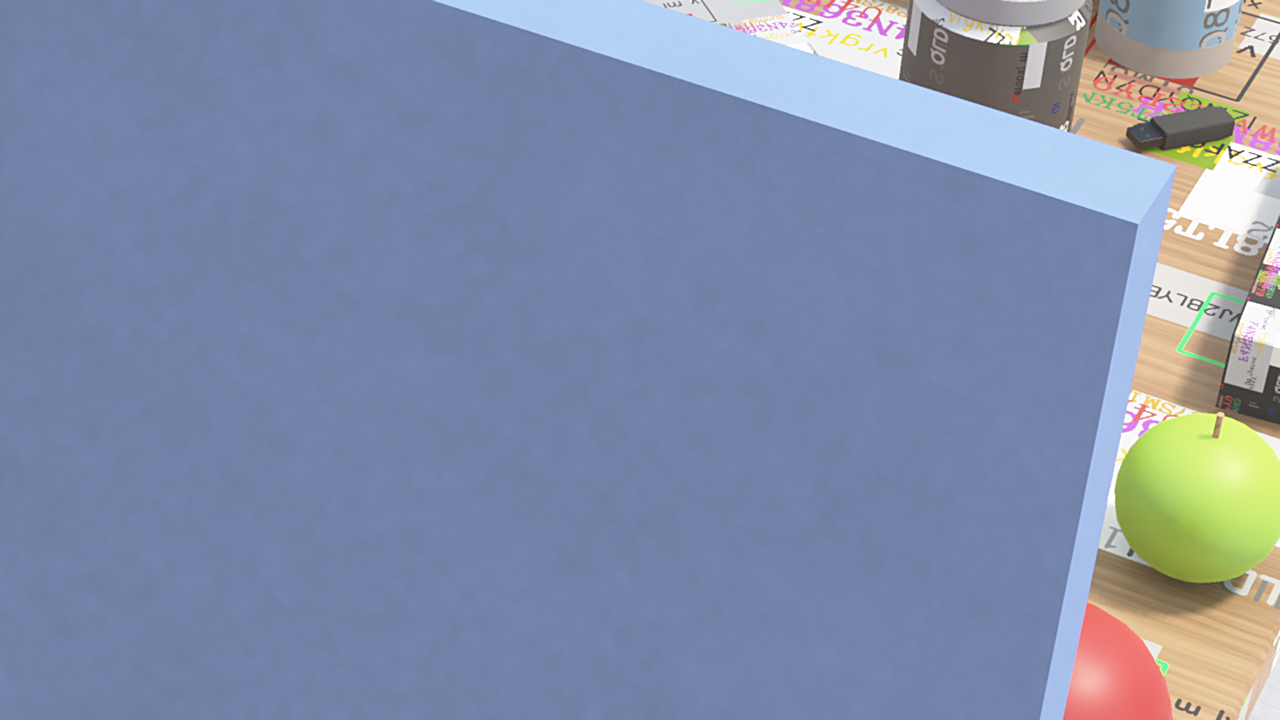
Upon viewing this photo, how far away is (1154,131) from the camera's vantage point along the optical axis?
1248 millimetres

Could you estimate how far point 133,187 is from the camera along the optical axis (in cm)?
57.4

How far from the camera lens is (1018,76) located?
115.9 centimetres

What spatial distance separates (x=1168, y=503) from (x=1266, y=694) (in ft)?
4.24

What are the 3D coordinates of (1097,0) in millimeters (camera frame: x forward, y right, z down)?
(1349, 217, -170)

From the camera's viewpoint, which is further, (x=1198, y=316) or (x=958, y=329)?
(x=1198, y=316)

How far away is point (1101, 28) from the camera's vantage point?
51.61 inches

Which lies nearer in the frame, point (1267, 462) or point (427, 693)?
point (427, 693)

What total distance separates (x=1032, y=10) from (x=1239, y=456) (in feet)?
0.77

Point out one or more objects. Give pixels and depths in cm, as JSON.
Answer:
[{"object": "USB stick", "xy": [1183, 129], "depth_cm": 124.5}]

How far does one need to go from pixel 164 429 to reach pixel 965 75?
0.61 meters

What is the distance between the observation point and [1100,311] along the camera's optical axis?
481 millimetres

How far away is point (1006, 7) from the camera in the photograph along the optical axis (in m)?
1.14

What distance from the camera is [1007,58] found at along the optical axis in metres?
1.15

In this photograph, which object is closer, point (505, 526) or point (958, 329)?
point (958, 329)

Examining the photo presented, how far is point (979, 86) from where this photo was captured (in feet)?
3.82

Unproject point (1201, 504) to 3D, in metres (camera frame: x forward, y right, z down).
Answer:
(0.989, 0.195, 0.050)
